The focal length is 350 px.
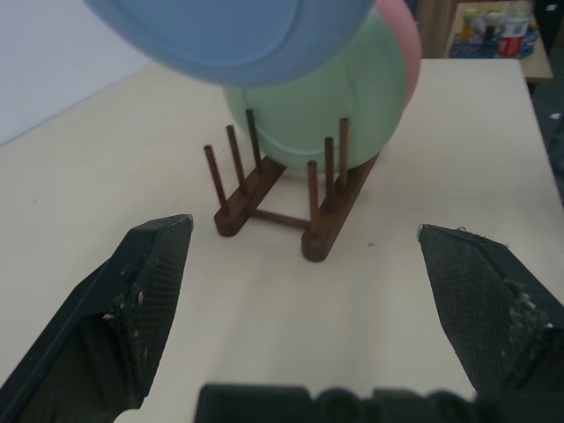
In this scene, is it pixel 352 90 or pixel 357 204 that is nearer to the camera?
pixel 352 90

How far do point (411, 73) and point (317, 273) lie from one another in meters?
0.203

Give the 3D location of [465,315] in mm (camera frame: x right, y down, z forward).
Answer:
(42, 24, 79)

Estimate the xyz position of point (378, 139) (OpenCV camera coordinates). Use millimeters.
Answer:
(91, -69, 327)

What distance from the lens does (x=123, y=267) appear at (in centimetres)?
6.8

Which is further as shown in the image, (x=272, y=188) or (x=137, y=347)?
(x=272, y=188)

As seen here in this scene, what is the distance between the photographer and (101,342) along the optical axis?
6.1 cm

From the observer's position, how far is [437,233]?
9.3cm

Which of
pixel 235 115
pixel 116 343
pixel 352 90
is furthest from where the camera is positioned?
pixel 235 115

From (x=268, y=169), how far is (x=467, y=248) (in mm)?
337

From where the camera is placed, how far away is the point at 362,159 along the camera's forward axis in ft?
1.144

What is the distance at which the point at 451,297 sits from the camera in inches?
3.37

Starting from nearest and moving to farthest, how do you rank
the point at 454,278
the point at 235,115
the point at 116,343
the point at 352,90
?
the point at 116,343 → the point at 454,278 → the point at 352,90 → the point at 235,115

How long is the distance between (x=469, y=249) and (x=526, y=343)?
22 mm

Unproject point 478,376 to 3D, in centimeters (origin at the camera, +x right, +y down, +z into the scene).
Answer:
(4.3, 3.6, 7.5)

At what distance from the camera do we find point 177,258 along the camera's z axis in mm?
90

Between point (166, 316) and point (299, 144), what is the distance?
0.291 meters

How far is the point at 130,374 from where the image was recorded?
6.6cm

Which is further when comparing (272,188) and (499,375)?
(272,188)

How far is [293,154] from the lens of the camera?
36.6 cm

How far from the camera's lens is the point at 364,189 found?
1.281ft

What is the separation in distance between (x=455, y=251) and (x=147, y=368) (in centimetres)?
7.4

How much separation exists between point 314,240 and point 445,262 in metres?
0.229
